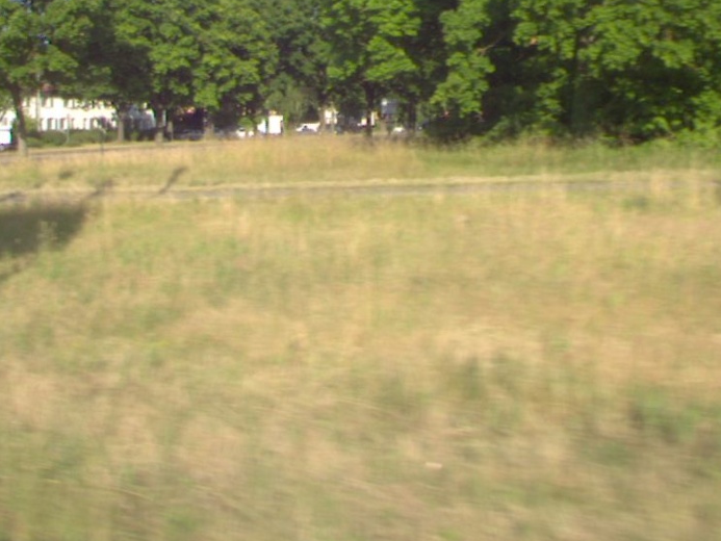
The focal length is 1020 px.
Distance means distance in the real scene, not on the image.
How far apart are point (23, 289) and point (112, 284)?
34.7 inches

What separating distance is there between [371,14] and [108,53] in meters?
12.8

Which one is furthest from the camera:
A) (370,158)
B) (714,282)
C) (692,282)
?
(370,158)

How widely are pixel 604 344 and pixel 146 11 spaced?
43.0m

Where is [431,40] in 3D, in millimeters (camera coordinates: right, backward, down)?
(3133, -46128, -10057)

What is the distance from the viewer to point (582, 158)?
88.6 ft

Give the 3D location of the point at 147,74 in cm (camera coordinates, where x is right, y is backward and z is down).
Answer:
(-966, -4494, -851)

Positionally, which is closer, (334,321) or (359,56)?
(334,321)

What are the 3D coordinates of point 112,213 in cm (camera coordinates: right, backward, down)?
(-366, -1476, -79)

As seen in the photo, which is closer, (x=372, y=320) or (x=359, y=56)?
(x=372, y=320)

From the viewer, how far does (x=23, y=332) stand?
7629mm

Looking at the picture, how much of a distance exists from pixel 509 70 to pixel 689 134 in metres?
10.4

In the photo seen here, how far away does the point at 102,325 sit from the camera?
8.06 meters

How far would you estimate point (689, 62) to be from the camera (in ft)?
81.4

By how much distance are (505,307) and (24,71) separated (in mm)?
28975

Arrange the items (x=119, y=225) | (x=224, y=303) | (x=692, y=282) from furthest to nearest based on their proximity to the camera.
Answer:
(x=119, y=225)
(x=692, y=282)
(x=224, y=303)

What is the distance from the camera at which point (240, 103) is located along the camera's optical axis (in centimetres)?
5147

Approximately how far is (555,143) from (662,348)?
24.7 m

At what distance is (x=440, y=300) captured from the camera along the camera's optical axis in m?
9.16

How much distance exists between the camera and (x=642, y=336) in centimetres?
787

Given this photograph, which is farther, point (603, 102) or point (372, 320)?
point (603, 102)

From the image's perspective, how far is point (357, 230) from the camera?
13.3 meters

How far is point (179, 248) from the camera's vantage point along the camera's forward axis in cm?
1220
